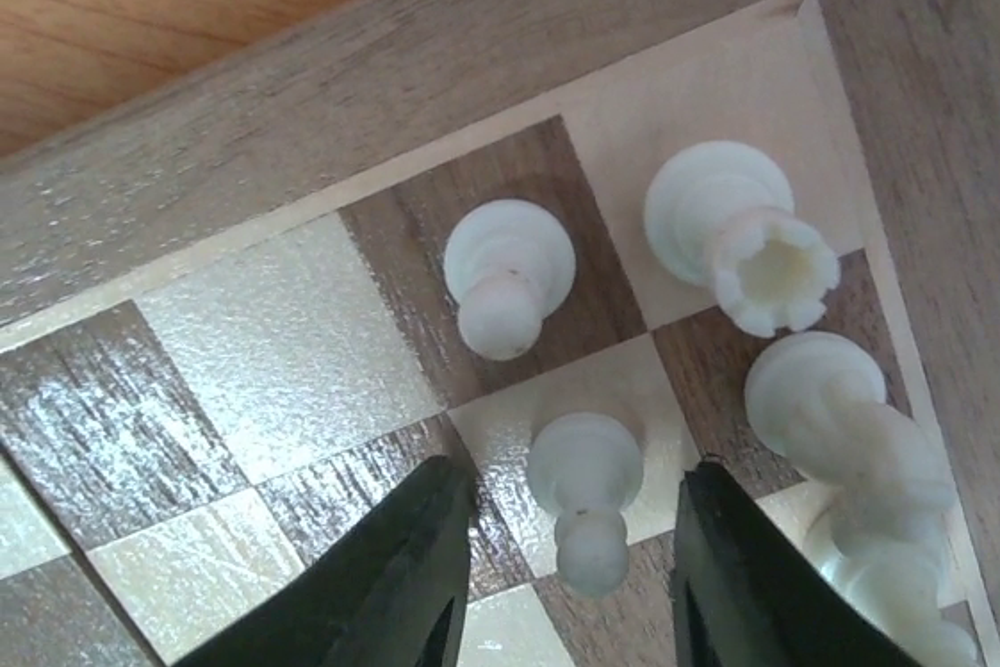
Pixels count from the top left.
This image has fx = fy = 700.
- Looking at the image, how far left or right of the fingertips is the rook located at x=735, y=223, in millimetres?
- Just about 14 mm right.
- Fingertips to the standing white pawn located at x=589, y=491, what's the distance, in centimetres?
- That's about 0.9 cm.
